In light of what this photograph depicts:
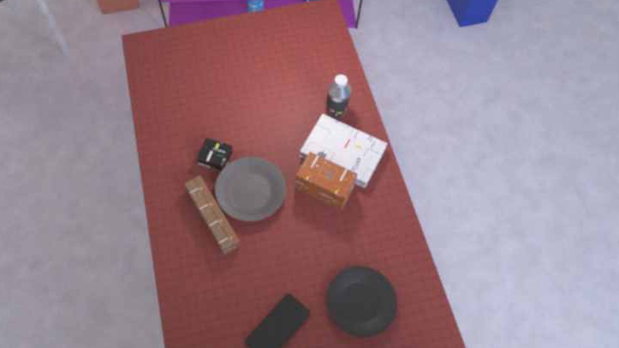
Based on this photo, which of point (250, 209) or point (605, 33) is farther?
point (605, 33)

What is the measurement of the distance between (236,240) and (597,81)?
1929 millimetres

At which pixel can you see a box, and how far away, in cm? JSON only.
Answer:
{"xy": [325, 180], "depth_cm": 133.6}

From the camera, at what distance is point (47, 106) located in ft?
7.51

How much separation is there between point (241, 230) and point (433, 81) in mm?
1404

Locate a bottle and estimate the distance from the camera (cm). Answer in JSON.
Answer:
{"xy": [338, 98], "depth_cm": 141.7}

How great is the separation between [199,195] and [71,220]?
0.98m

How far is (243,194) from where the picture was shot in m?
1.39

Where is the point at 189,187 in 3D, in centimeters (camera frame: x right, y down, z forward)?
(-29.5, 3.3, 135.0)

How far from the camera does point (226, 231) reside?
1.30 meters

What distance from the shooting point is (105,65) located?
7.859 ft

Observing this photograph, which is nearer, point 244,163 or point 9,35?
point 244,163

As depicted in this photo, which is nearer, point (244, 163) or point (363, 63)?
point (244, 163)

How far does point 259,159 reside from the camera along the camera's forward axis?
1.41 metres

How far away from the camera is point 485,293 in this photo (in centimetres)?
203.1

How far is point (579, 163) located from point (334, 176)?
1396 millimetres

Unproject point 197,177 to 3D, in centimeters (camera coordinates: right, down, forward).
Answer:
(-27.8, 1.0, 136.2)

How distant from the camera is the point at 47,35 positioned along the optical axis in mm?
2454

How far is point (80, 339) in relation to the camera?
6.178ft

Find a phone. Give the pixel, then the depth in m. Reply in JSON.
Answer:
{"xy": [277, 327], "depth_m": 1.243}
